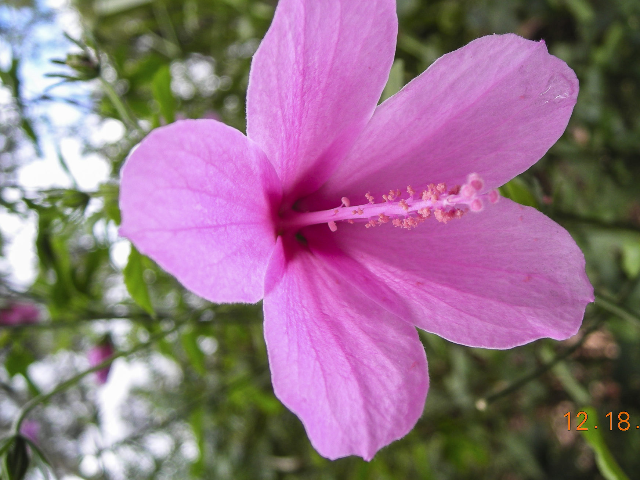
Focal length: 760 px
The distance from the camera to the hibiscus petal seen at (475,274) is 5.4 inches.
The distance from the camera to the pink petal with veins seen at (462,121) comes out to 5.3 inches.
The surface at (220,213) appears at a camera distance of 4.9 inches.
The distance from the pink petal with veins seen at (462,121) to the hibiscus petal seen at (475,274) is 1.1 inches.
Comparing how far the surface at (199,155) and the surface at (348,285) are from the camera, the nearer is the surface at (199,155).
